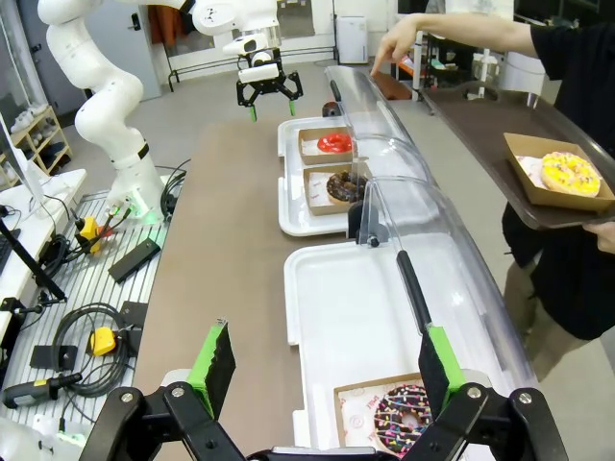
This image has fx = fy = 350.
How far is the sprinkled donut at (408, 423) from me, looking through this camera?
A) 36.9 centimeters
B) 16.9 centimeters
C) 7.7 centimeters
Answer: A
Estimate how far from the lens the spot at (339, 187) is.
A) 70.9 centimeters
B) 40.5 centimeters
Answer: A
Is the distance from the camera to the spot at (303, 133) smaller than the distance from the camera to the spot at (432, 133)?
A) No
B) Yes
Answer: B
